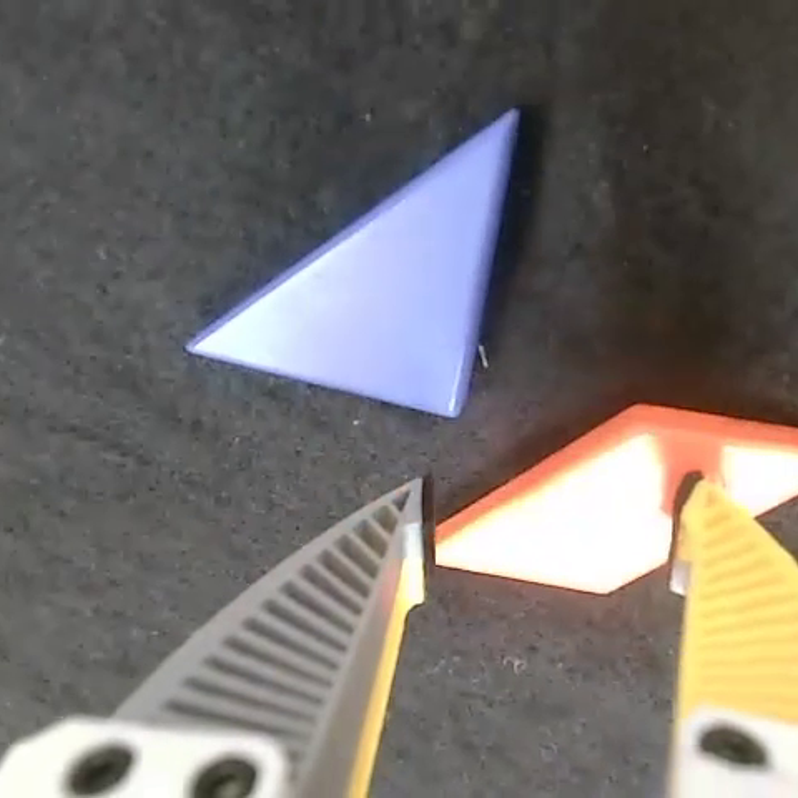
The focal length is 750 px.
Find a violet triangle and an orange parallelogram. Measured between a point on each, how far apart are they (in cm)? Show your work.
Violet triangle: pixel (381, 291), depth ≈ 12.5 cm
Orange parallelogram: pixel (622, 506), depth ≈ 12.9 cm
Gap in the image plane ≈ 5.4 cm
Depth gap = 12.9 − 12.5 = 0.4 cm
Total distance = √(gap in the image plane² + depth gap²) = √(5.4² + 0.4²) = 5.4 cm
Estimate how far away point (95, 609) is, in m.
0.179
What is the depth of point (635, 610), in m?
0.144
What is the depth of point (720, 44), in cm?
10.4
